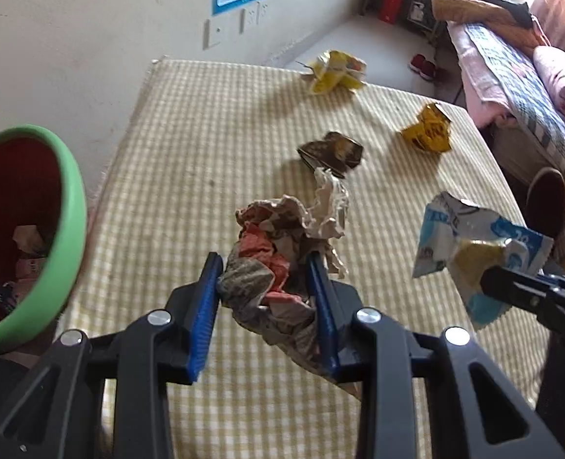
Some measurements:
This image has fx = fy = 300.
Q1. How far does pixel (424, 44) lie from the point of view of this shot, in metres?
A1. about 1.888 m

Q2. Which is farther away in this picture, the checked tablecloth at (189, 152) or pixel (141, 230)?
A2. the checked tablecloth at (189, 152)

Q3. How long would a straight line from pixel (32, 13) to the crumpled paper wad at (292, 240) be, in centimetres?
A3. about 49.4 cm

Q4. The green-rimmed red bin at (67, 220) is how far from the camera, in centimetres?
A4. about 19.5 cm

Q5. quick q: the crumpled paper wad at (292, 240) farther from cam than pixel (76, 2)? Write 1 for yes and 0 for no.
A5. 0

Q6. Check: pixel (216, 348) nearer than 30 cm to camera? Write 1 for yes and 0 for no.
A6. 1

